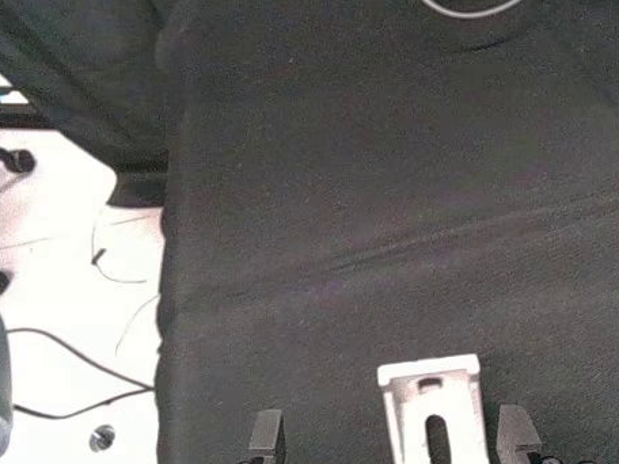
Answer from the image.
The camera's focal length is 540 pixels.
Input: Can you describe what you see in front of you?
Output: I'm looking down at a dark cloth-covered surface with a few creases in it, and a white slotted piece sits near the bottom between two gripper fingers. Part of a pale, thin curved object shows at the top edge. To the left, past the edge of the cloth, there's a bright floor with dark cables on it.
Input: Quick one: depth of the point at <68, 118>, in cm? Return JSON.
Output: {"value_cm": 112.8}
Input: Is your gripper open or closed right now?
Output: It's open.
Input: Is it the case that the spot at <435, 425> is closer to the camera than the point at <160, 193>? Return JSON.
Output: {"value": true}
Input: 70 cm — is the point at <84, 305> closer than that to the camera? Return JSON.
Output: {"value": false}
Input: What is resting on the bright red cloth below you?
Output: The cloth is dark grey or black, not red; a white slotted piece is on it.
